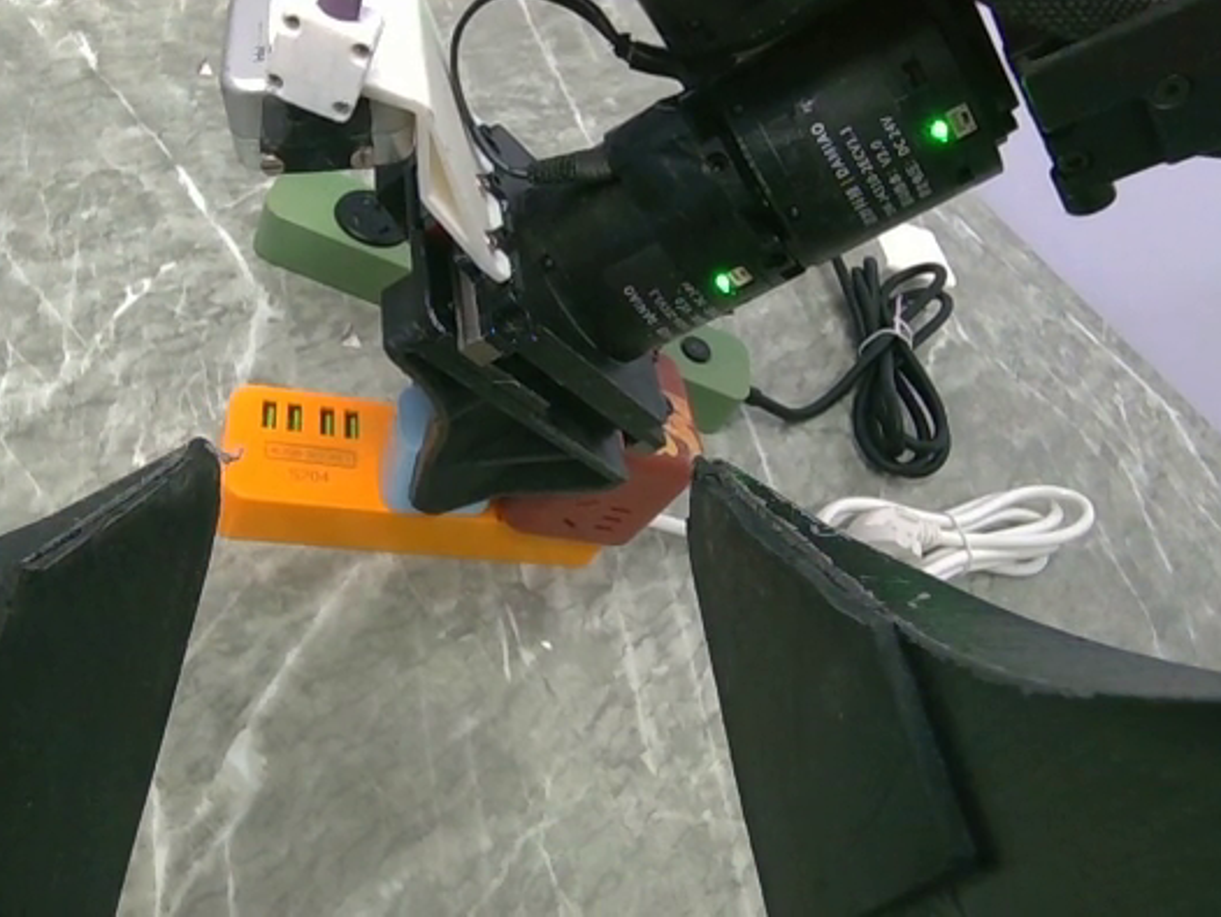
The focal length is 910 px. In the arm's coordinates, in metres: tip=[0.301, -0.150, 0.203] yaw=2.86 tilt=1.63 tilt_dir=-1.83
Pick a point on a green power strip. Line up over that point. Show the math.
Green power strip: pixel (300, 237)
Spot straight below the gripper: (259, 817)
Gap right in the picture ≈ -0.031 m, after correcting for the viewing angle (in raw pixels, the point is right of the landing spot)
Gap up in the picture ≈ 0.236 m
Picture right, in the arm's axes = (cos(yaw), sin(yaw)) = (cos(2.86), sin(2.86)) = (-0.961, 0.278)
Picture up, in the arm's axes = (-sin(yaw), cos(yaw)) = (-0.278, -0.961)
Move = gap right × picture right + gap up × picture up = -0.031 × (-0.961, 0.278) + 0.236 × (-0.278, -0.961) = (-0.036, -0.235) m
New position = tip + move = (0.301, -0.150) + (-0.036, -0.235) = (0.265, -0.385) m
Distance to move = √((-0.036)² + (-0.235)²) = 0.238 m
Already lined up (within 0.02 m)? 0.238 ≥ 0.02, so no
